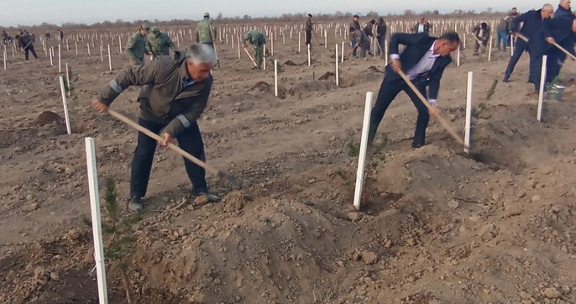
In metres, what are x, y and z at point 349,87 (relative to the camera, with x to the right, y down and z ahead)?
(1.30, -1.36, 11.16)

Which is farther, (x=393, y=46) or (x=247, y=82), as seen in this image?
(x=247, y=82)

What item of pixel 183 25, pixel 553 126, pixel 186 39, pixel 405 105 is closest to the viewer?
pixel 553 126

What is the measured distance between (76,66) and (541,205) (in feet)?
59.3

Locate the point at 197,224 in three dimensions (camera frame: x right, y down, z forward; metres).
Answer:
(-0.75, 0.60, 4.32)

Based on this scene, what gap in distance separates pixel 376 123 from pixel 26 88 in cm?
1029

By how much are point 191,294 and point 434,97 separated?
375 cm

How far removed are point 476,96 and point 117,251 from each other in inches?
318

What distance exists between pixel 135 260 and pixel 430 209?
8.61ft

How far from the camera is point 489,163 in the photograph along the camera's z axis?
6.08 metres

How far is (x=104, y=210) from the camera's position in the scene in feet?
15.2

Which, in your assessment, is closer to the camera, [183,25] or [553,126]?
[553,126]

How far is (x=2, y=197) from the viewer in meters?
5.06

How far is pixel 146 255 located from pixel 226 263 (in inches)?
23.0

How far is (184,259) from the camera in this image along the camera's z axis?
355cm

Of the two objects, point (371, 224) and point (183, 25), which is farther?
point (183, 25)

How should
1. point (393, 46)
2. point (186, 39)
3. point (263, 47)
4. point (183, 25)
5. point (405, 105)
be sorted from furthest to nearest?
1. point (183, 25)
2. point (186, 39)
3. point (263, 47)
4. point (405, 105)
5. point (393, 46)

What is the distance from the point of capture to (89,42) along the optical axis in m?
36.1

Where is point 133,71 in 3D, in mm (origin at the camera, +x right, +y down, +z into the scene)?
(-1264, -654, 4233)

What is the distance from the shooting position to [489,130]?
22.1ft

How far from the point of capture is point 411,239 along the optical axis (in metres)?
4.25

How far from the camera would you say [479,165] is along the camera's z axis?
19.0 feet

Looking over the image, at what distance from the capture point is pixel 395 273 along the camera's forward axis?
375 cm
